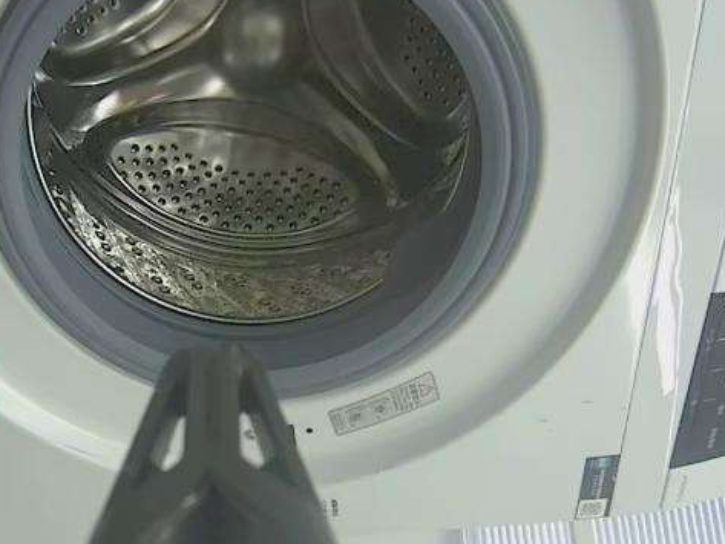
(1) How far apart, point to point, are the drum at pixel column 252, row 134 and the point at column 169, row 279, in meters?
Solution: The distance is about 0.283 m.
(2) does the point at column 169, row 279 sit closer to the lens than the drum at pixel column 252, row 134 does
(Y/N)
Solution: Y
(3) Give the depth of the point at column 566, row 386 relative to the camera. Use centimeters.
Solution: Roughly 54.3 cm from the viewpoint.
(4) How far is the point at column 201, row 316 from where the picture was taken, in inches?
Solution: About 22.3 in from the camera.
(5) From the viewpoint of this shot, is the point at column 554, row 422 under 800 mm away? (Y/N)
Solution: Y
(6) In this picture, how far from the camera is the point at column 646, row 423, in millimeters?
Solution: It's about 569 mm away.
